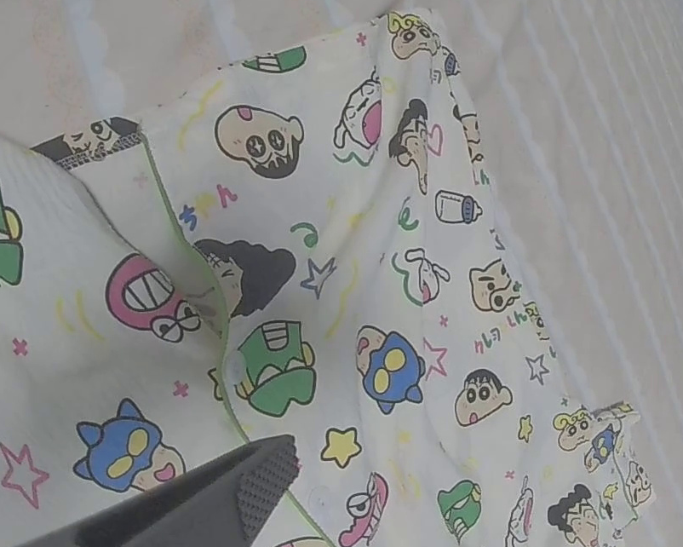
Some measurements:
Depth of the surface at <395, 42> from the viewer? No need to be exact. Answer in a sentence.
The camera is separated from the surface at <395, 42> by 294 millimetres.

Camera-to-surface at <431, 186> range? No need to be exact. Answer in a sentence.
From the lens, the surface at <431, 186> is about 298 millimetres away.

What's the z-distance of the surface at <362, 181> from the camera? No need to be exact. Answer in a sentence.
The z-distance from the camera to the surface at <362, 181> is 275 millimetres.

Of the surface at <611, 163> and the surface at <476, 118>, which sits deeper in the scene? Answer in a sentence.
Between the surface at <611, 163> and the surface at <476, 118>, the more distant from the lens is the surface at <611, 163>.

